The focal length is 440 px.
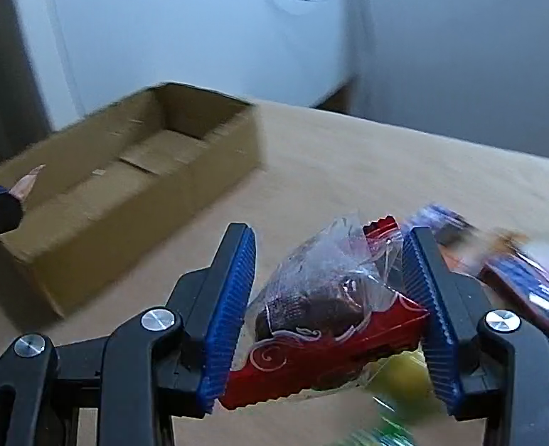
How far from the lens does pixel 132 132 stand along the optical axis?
48.3 cm

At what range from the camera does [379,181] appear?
38.9 cm

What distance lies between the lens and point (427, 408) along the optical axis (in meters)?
0.219

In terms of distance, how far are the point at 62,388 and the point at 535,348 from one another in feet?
0.287

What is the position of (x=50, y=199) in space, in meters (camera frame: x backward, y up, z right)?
(-0.424, 0.014, -0.239)

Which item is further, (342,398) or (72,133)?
(72,133)

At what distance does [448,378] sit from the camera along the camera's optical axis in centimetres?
7.5

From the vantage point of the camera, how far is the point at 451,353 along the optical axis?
0.075 m

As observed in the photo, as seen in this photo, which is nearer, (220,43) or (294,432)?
(294,432)

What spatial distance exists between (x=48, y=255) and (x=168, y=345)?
0.770 feet

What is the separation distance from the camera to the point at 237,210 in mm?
385

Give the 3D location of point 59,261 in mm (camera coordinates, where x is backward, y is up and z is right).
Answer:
(-282, -33, -150)

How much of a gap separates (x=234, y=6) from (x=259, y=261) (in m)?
0.410

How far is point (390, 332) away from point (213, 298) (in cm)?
3.8

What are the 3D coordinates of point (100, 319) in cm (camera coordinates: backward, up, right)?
(-30.5, -7.6, -12.9)

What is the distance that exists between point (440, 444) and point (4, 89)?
0.565 metres

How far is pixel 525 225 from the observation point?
0.312 metres

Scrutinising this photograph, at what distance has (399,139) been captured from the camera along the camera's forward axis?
43.6 cm

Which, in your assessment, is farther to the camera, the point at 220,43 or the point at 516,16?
the point at 516,16

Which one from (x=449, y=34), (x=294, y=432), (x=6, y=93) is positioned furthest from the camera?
(x=449, y=34)

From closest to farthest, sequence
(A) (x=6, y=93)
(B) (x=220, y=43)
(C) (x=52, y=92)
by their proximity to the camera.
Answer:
(C) (x=52, y=92)
(A) (x=6, y=93)
(B) (x=220, y=43)

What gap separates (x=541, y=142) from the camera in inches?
28.78

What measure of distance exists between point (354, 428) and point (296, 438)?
0.031 metres
